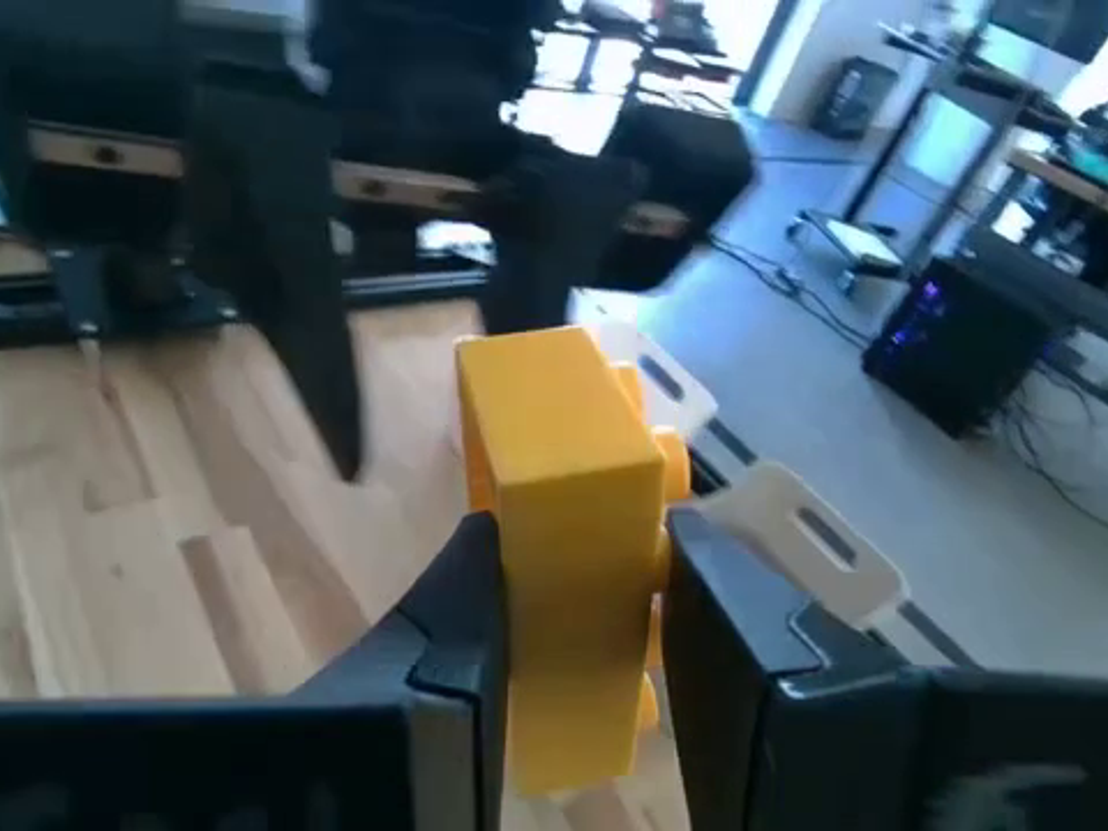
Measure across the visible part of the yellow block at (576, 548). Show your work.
Physical span ≈ 7.3 cm
Edges: (546, 331), (609, 774)
Apparent span = √((609 − 546)² + (774 − 331)²) = 447 px
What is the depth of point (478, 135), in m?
0.197
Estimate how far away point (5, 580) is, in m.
0.423
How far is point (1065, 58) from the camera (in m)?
2.890
